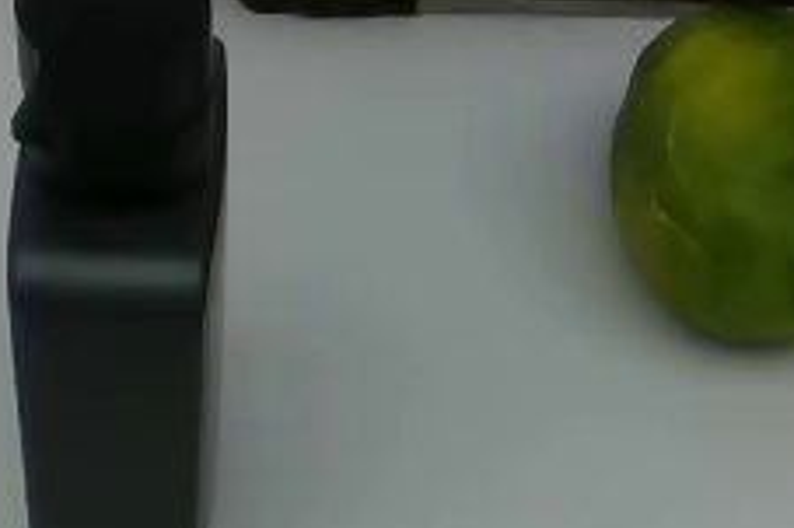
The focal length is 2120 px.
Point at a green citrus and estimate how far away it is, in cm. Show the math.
Position in the image: (771, 173)
Edge pixels: (766, 12), (766, 347)
Span in pixels = 347 - 12 = 335 px
True span ~ 7.3 cm
Depth = focal length * true span / span in pixels = 2120 * 7.3 / 335 = 46.2 cm
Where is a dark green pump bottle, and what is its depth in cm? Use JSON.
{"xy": [120, 316], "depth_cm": 35.1}
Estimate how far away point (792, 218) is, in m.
0.44
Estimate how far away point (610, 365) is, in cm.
47.9
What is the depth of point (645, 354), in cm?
48.1
